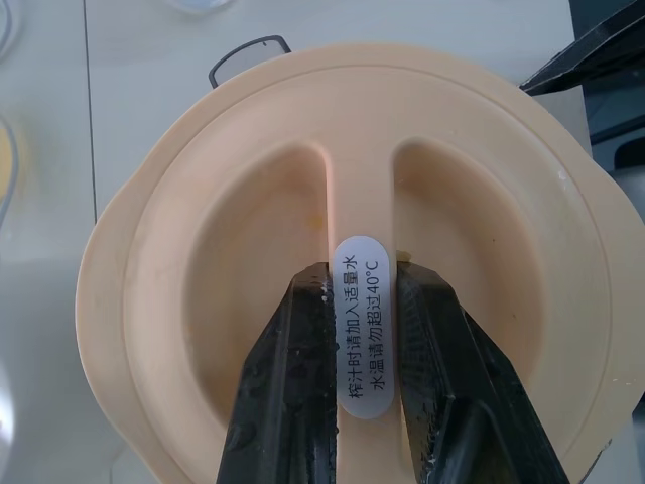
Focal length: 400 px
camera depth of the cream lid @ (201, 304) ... 101 millimeters
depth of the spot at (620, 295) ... 95 millimeters
